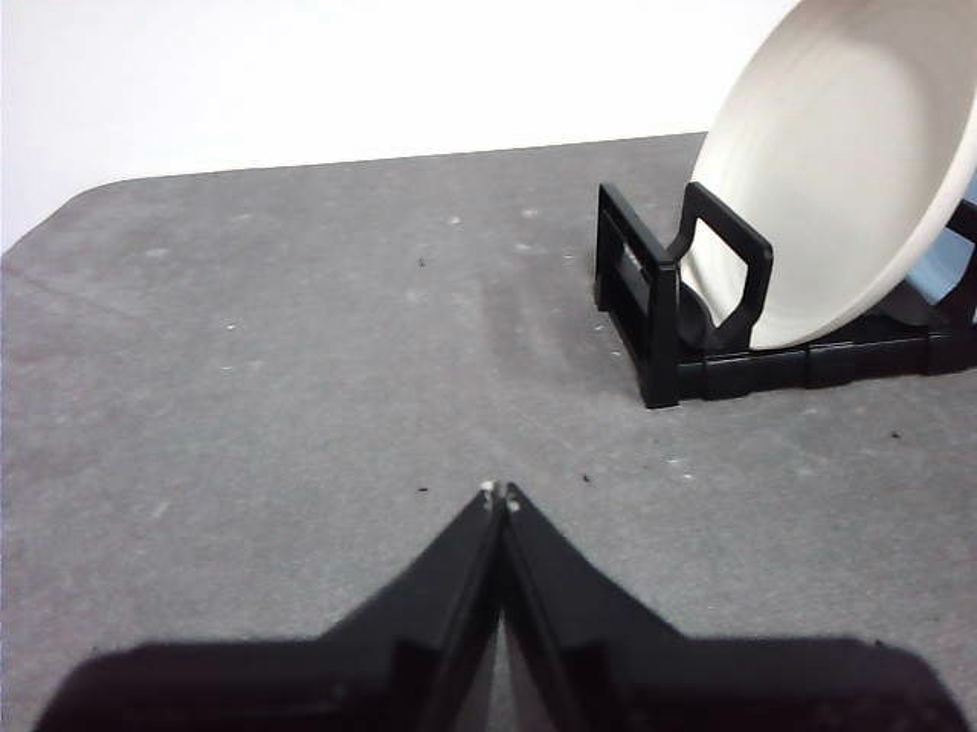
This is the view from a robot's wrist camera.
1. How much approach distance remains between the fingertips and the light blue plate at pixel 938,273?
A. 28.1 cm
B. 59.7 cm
A
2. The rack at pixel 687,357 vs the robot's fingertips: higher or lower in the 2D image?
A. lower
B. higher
B
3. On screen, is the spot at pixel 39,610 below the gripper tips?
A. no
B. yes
B
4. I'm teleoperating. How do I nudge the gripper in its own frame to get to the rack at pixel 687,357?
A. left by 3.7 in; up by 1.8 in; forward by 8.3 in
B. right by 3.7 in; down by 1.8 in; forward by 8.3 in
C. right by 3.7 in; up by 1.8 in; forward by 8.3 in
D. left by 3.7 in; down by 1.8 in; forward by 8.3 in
B
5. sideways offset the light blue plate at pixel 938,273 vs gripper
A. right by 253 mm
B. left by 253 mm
A
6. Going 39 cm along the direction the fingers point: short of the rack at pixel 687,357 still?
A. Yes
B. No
B
